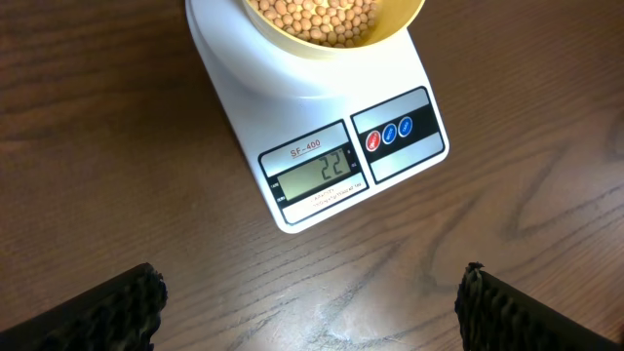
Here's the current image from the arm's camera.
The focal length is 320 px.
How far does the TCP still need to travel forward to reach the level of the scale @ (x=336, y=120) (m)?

0.152 m

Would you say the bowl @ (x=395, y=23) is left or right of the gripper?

Right

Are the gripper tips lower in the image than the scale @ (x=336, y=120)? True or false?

True

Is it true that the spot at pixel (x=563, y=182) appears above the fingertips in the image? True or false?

True

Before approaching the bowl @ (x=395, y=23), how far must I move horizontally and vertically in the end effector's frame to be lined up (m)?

0.046 m to the right, then 0.071 m up

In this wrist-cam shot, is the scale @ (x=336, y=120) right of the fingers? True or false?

True

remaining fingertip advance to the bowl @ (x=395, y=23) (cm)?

13.0 cm

